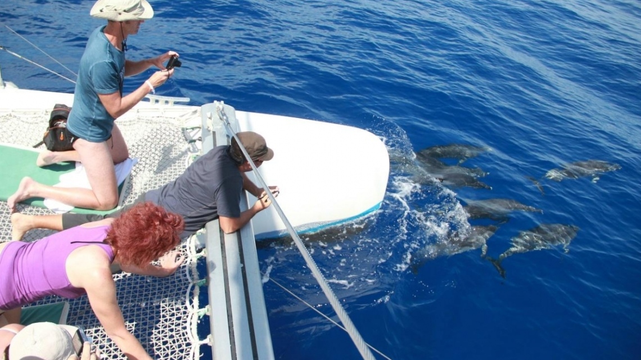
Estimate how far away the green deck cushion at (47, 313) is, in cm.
285.0
